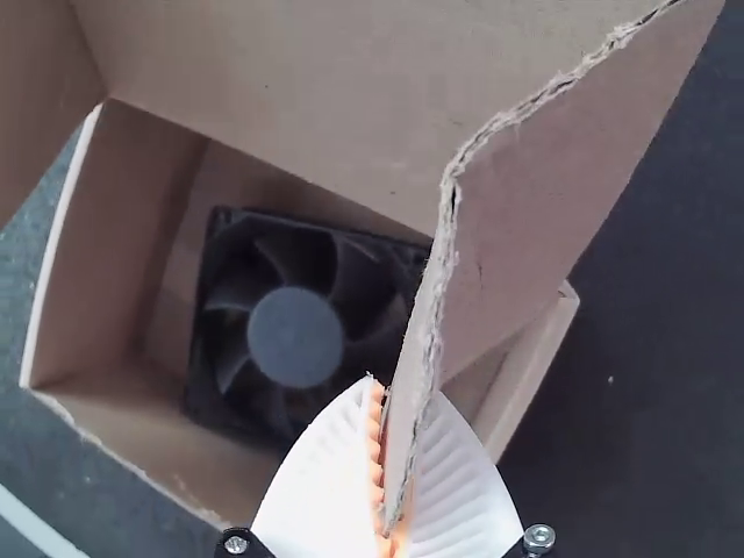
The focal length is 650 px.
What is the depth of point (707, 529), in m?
0.25
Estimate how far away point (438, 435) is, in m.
0.13
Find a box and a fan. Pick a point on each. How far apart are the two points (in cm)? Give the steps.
Box: at (329, 111), depth ≈ 17.5 cm
Fan: at (303, 302), depth ≈ 25.0 cm
Difference across the image ≈ 5.7 cm
Depth difference = 25.0 - 17.5 = 7.5 cm
Straight-line distance = sqrt(difference across the image^2 + depth difference^2) = sqrt(5.7^2 + 7.5^2) = 9.4 cm
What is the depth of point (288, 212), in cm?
28.0
